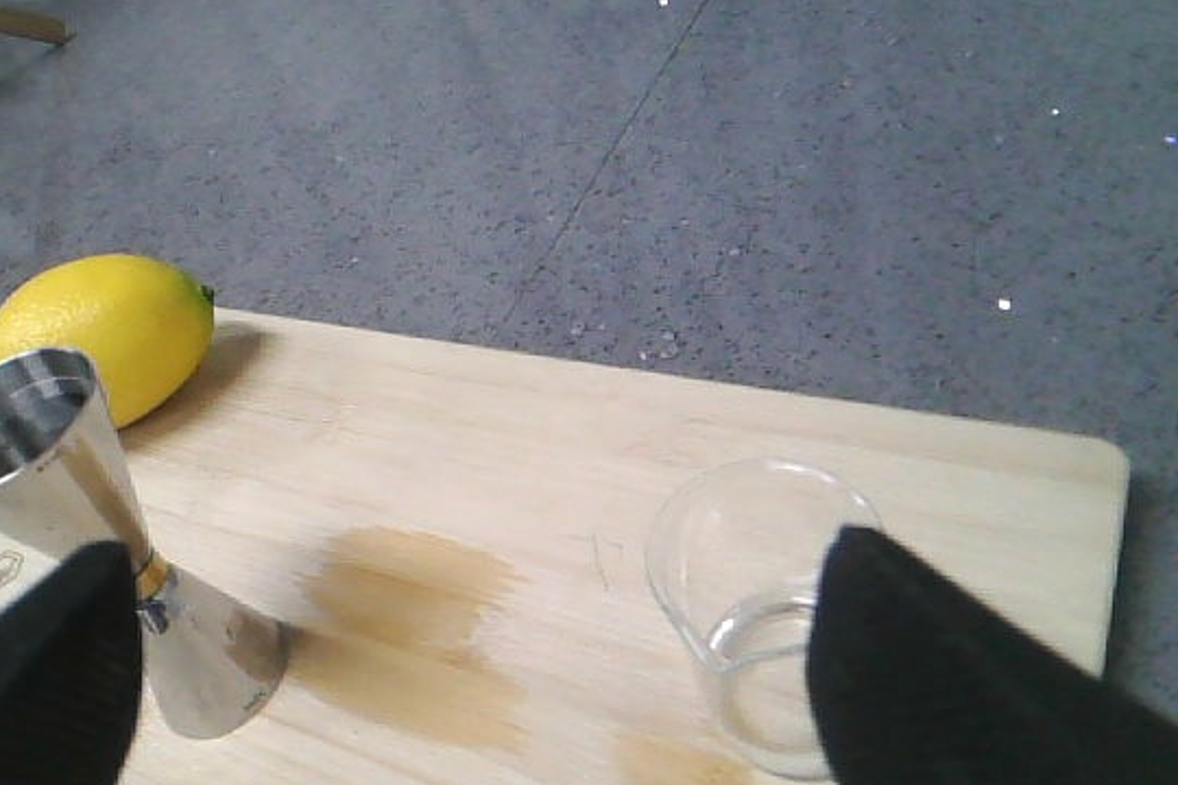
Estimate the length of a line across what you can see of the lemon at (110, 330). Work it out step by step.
Physical span ≈ 6.9 cm
Endpoints: (18, 290), (194, 367)
Span in pixels = √((194 - 18)² + (367 - 290)²) = 192 px
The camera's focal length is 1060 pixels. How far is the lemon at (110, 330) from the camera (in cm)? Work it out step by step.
Depth = focal length × physical span / span in pixels = 1060 × 6.9 / 192 = 38.1 cm
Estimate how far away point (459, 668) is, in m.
0.299
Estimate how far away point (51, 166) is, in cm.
66.8
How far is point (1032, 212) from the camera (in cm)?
38.6
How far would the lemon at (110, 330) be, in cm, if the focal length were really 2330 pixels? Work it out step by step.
Depth = focal length × physical span / span in pixels = 2330 × 6.9 / 192 = 83.7 cm
